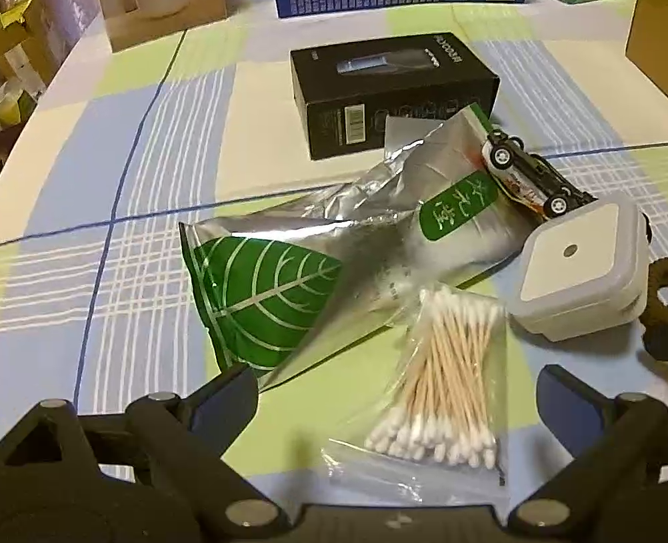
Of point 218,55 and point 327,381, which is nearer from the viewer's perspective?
point 327,381

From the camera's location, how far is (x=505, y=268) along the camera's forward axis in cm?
25.4

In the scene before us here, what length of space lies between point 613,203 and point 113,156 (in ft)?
1.102

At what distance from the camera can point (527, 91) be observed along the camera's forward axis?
36.2 cm

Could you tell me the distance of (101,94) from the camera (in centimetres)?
41.1

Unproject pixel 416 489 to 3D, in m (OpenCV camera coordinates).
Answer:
(0.031, 0.088, 0.185)

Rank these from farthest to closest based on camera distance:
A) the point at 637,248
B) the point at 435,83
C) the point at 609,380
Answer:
1. the point at 435,83
2. the point at 609,380
3. the point at 637,248

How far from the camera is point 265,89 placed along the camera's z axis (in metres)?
0.385

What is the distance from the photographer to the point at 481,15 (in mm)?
456

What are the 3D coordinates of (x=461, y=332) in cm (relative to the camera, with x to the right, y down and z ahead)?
(5.4, 2.6, 20.8)

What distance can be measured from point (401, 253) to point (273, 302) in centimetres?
6.1

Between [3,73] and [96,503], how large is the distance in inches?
43.61

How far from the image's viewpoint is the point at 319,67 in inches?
12.46

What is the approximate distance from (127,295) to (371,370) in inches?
5.64

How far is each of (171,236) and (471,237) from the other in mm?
174

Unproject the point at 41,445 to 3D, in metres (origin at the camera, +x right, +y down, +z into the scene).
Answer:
(-0.058, 0.033, 0.080)

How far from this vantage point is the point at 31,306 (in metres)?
0.265

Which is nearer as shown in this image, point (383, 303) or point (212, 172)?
point (383, 303)

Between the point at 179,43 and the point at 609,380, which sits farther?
the point at 179,43

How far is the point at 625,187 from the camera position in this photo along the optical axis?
28.7 centimetres

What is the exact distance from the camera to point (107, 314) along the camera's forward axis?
25.8cm

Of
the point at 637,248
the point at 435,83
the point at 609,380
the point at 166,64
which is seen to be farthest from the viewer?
the point at 166,64
